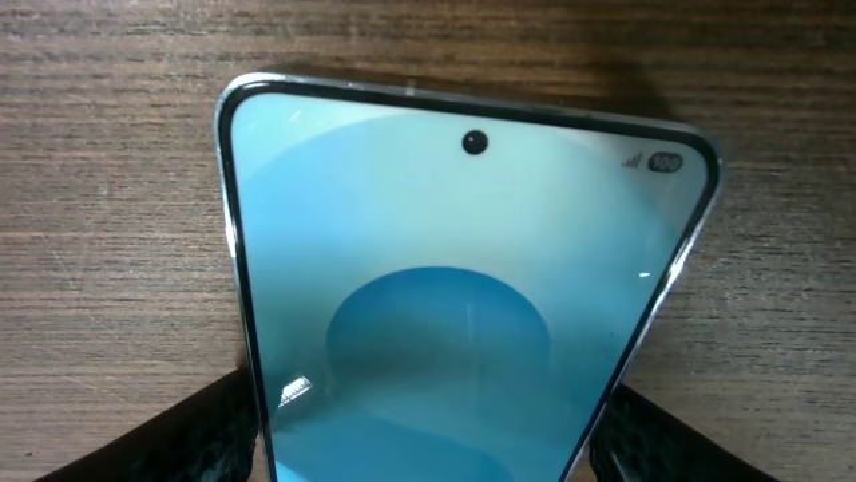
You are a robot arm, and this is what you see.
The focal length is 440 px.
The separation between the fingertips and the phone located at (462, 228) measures two inches.
